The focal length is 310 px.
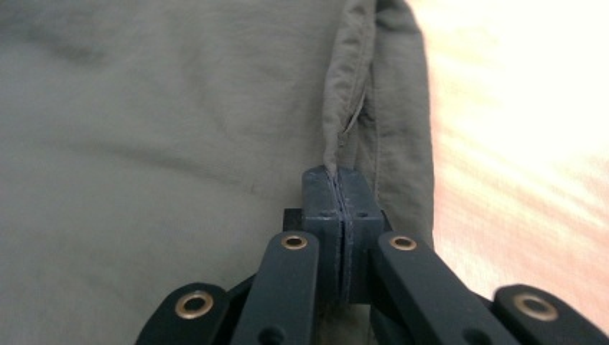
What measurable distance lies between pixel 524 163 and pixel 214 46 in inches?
6.25

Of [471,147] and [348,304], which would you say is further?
[471,147]

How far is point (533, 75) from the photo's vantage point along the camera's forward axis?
148 mm

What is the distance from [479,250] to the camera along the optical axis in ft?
0.374

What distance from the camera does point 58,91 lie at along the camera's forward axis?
0.150 m

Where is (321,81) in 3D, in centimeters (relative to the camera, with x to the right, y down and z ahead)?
(0.9, -4.7, 16.2)

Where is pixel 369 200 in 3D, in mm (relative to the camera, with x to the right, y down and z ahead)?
(18, 8, 86)

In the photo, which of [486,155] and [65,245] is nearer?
[65,245]

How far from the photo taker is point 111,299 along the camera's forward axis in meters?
0.094

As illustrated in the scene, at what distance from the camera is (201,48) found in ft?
0.547

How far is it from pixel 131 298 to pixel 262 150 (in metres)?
0.074

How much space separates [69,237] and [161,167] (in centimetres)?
3.9

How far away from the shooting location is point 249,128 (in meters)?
0.144

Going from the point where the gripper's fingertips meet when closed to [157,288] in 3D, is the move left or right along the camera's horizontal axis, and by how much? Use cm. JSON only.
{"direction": "left", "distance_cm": 5.5}

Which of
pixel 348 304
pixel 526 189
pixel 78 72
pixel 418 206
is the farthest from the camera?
pixel 78 72

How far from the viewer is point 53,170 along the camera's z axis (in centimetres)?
12.4

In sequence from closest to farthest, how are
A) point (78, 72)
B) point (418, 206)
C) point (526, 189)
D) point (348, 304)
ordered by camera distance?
point (348, 304)
point (418, 206)
point (526, 189)
point (78, 72)

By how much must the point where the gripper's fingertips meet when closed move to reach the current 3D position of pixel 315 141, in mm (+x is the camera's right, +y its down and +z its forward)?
(-4, -21, 31)

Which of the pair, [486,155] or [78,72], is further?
[78,72]

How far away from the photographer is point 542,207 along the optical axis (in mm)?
121

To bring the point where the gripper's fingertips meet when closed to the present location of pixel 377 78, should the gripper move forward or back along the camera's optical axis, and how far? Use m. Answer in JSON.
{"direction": "forward", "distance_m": 0.033}

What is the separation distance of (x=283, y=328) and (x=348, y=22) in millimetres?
159

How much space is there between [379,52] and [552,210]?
101mm

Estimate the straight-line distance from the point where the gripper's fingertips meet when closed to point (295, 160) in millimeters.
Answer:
31

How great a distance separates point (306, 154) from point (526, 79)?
0.110m

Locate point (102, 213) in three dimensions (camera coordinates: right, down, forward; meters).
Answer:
(-0.073, 0.015, 0.113)

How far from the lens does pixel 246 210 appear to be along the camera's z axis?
12.4 cm
